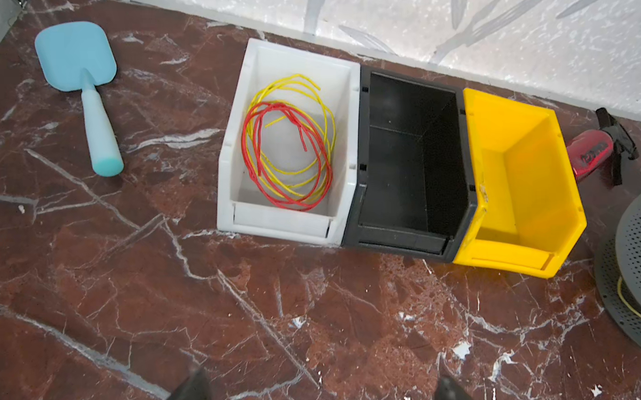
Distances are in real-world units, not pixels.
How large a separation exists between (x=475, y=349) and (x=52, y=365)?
1.284ft

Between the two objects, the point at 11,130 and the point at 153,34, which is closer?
the point at 11,130

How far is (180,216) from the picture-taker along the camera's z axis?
32.5cm

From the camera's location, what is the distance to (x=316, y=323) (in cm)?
30.8

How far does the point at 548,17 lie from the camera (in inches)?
18.01

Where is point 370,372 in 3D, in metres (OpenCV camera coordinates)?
(0.049, 0.156, 0.299)

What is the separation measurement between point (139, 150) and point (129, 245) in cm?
10.1

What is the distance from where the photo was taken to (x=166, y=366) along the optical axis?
0.883 ft

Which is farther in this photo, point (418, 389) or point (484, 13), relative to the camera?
point (484, 13)

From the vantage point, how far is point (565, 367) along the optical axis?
13.35 inches

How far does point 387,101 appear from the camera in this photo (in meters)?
0.380

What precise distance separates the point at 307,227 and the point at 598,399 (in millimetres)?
358

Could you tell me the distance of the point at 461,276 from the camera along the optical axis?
35.9 cm

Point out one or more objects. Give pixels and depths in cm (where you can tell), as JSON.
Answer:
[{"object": "white open-fronted plastic bin", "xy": [282, 222], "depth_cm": 30.2}, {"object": "red-brown marbled worktop", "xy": [64, 299], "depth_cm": 27.5}, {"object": "cables", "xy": [323, 168]}]

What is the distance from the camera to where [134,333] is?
275 millimetres

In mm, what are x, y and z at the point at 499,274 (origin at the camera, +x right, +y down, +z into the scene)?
(209, 83, 369)

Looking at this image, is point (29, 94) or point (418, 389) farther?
point (29, 94)

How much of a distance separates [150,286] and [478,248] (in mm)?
327
